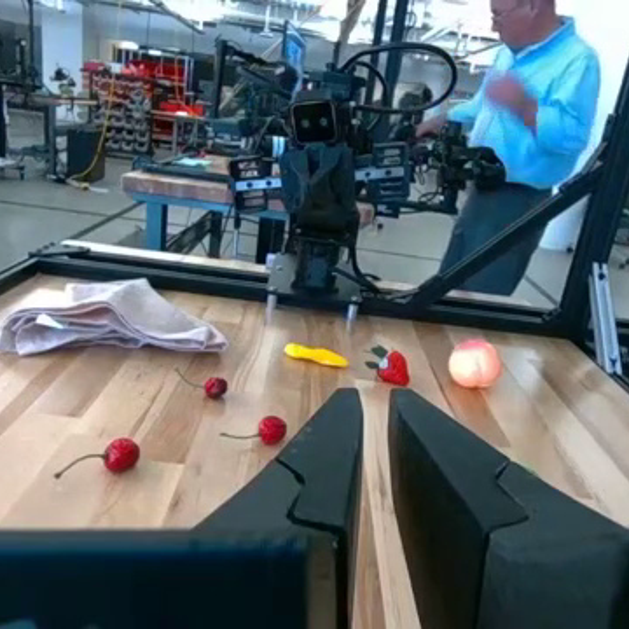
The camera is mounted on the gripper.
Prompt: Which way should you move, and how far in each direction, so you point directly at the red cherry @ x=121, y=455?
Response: left by 0.149 metres / down by 0.153 metres

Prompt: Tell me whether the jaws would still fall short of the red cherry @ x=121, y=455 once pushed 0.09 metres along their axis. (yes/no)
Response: yes

